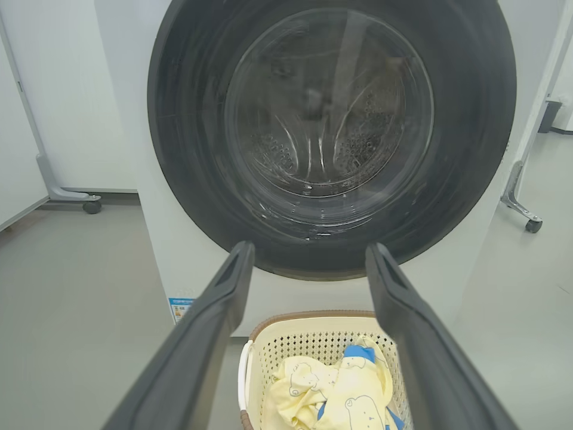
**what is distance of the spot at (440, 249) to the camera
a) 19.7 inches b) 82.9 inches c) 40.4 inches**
a) 19.7 inches

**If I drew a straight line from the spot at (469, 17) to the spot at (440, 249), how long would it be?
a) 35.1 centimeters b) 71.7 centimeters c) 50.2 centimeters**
a) 35.1 centimeters

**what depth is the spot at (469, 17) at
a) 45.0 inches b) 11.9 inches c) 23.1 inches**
b) 11.9 inches

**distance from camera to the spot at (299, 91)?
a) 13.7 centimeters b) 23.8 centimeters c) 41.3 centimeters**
c) 41.3 centimeters

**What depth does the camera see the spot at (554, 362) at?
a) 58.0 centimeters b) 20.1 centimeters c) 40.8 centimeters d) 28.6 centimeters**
a) 58.0 centimeters

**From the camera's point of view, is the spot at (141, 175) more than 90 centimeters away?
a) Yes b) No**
b) No

